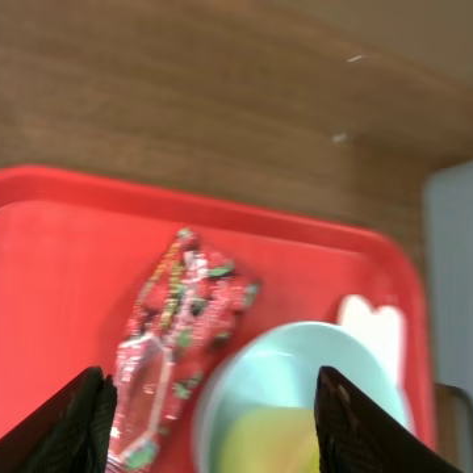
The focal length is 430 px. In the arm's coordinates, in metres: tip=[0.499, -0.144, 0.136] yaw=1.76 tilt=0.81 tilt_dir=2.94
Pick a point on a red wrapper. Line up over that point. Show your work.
Red wrapper: at (197, 293)
Spot straight below the gripper: (110, 369)
Gap right in the picture ≈ 0.043 m
Gap up in the picture ≈ 0.041 m
Picture right, in the arm's axes = (cos(yaw), sin(yaw)) = (cos(1.76), sin(1.76)) = (-0.188, 0.982)
Picture up, in the arm's axes = (-sin(yaw), cos(yaw)) = (-0.982, -0.188)
Move = gap right · picture right + gap up · picture up = 0.043 · (-0.188, 0.982) + 0.041 · (-0.982, -0.188) = (-0.048, 0.035) m
Target = tip + move = (0.499, -0.144) + (-0.048, 0.035) = (0.451, -0.109) m
Distance to move = √((-0.048)² + 0.035²) = 0.059 m
Lined up already (within 0.02 m)? 0.059 ≥ 0.02, so no
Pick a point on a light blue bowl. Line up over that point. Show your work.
Light blue bowl: at (264, 379)
Spot straight below the gripper: (110, 369)
Gap right in the picture ≈ 0.080 m
Gap up in the picture ≈ -0.005 m
Picture right, in the arm's axes = (cos(yaw), sin(yaw)) = (cos(1.76), sin(1.76)) = (-0.188, 0.982)
Picture up, in the arm's axes = (-sin(yaw), cos(yaw)) = (-0.982, -0.188)
Move = gap right · picture right + gap up · picture up = 0.080 · (-0.188, 0.982) + (-0.005) · (-0.982, -0.188) = (-0.010, 0.080) m
Target = tip + move = (0.499, -0.144) + (-0.010, 0.080) = (0.489, -0.064) m
Distance to move = √((-0.010)² + 0.080²) = 0.081 m
Lined up already (within 0.02 m)? 0.081 ≥ 0.02, so no
